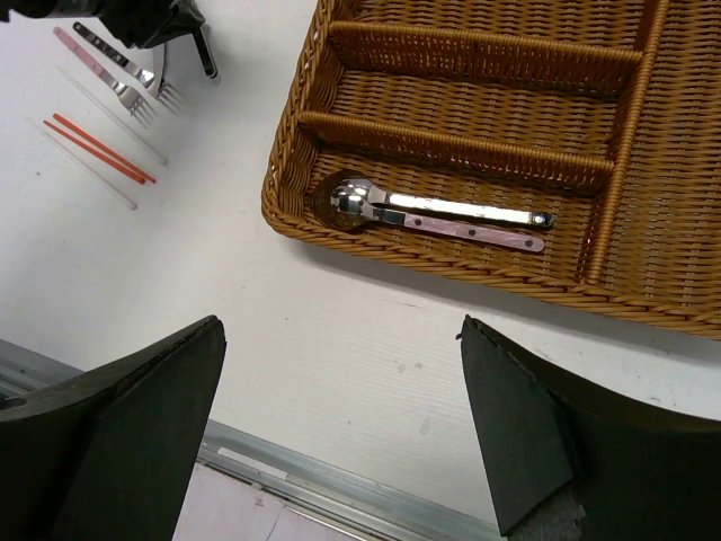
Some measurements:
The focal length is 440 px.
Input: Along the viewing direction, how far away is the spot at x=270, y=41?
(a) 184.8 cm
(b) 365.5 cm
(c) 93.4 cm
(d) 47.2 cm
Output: d
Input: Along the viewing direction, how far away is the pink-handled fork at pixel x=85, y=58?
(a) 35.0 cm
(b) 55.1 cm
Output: b
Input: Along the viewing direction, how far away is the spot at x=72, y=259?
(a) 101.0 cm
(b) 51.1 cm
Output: b
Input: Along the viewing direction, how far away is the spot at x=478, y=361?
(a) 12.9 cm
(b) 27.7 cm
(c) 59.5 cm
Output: a
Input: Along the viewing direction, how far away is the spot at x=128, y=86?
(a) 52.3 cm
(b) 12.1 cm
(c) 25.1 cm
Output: a
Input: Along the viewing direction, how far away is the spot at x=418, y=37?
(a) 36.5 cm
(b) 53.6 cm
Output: a
